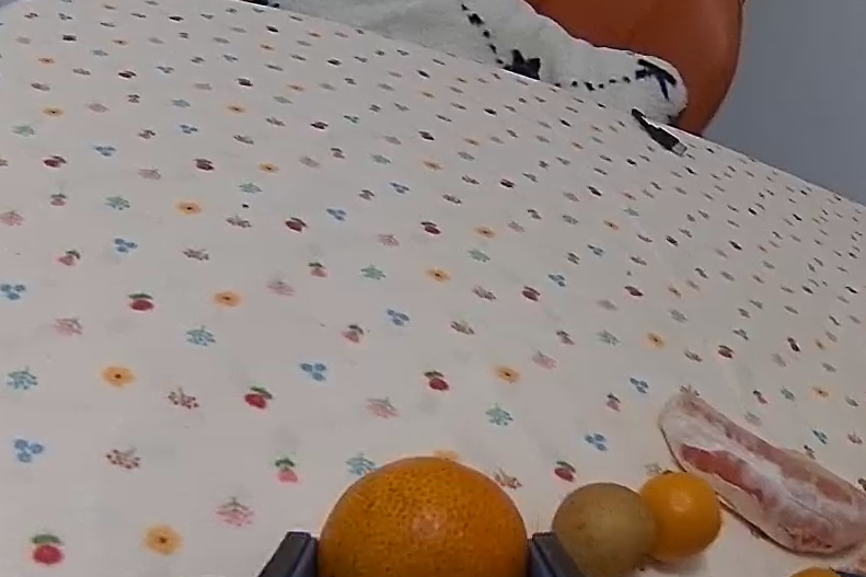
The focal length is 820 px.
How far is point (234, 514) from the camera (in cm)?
18.0
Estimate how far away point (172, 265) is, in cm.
23.8
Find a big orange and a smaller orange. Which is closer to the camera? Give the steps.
Big orange: at (424, 544), depth ≈ 13.6 cm
Smaller orange: at (685, 509), depth ≈ 20.5 cm
Comparison: 13.6 < 20.5
Closer to the camera: big orange
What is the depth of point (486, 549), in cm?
13.9
